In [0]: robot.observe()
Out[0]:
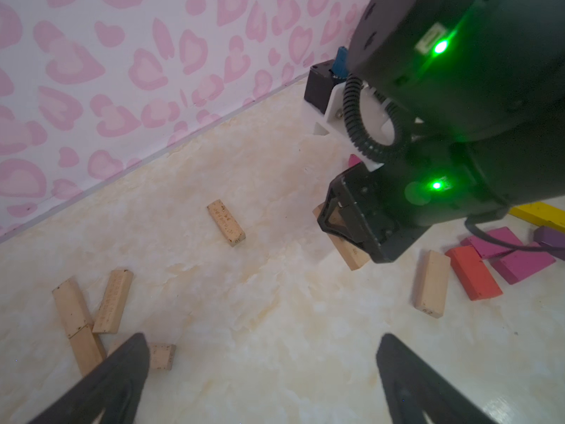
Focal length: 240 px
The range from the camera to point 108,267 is 33.2 cm.
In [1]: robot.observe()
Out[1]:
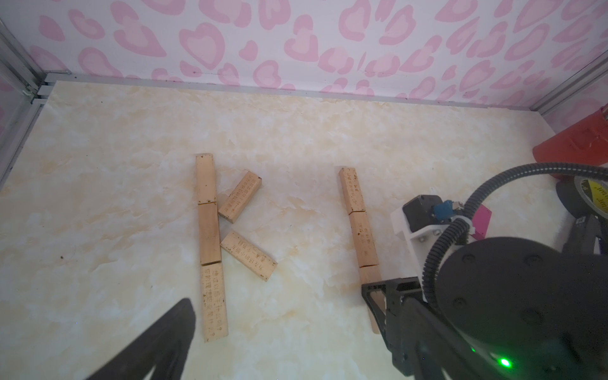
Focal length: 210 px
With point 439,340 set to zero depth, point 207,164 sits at 25.1 cm.
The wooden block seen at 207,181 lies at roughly 30.8 cm from the camera.
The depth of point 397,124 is 45.9 cm.
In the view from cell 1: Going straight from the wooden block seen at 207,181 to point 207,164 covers 2.8 cm.
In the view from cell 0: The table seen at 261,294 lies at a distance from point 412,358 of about 25.0 cm.
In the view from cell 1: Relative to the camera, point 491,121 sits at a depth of 52.6 cm.
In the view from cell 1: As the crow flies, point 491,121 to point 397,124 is 27.4 cm.
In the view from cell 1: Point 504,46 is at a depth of 45.1 cm.
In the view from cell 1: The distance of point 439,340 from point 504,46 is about 63.9 cm.
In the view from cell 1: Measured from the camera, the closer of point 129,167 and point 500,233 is point 129,167.
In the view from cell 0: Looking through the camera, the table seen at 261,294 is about 31.3 cm away.
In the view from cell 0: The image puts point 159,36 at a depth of 36.8 cm.
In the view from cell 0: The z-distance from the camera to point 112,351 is 27.6 cm.
